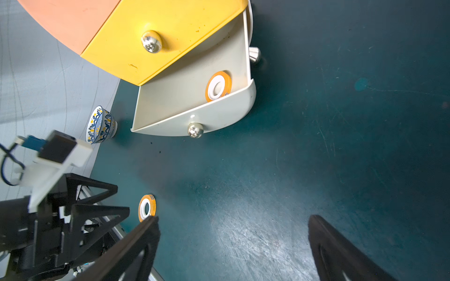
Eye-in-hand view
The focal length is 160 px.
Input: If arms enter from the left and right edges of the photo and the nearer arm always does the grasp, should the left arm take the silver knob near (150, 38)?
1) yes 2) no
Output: 1
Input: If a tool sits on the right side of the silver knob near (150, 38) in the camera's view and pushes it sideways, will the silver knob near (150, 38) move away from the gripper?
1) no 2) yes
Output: 2
